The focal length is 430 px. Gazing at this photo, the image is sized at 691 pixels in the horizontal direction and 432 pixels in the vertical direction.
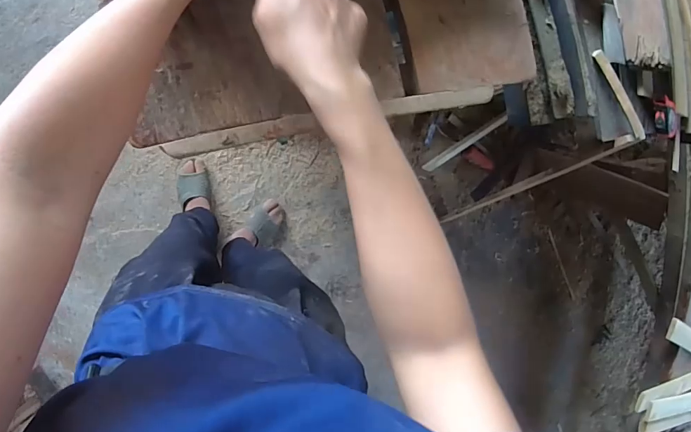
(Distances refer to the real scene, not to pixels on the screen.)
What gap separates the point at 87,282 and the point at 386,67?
1.123 meters

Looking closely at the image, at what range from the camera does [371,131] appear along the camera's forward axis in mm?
294

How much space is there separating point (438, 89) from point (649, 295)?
4.542ft

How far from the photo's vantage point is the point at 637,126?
1.878 feet

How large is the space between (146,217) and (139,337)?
89.5cm

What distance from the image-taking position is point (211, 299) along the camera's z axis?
0.378 meters

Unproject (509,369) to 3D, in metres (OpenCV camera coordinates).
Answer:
(0.713, 0.613, 1.641)

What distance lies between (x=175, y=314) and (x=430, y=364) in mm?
222

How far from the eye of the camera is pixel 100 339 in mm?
333

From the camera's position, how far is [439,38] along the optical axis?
1.415 ft

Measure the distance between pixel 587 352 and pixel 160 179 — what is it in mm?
1982

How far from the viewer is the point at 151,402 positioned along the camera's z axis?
0.575ft

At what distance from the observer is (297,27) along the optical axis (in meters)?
0.286

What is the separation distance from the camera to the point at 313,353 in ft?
1.283

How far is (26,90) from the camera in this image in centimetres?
14.8

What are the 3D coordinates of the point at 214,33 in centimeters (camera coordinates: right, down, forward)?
(-11.7, -17.6, 37.2)

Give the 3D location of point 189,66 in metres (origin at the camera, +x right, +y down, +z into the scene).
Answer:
(-0.141, -0.144, 0.373)
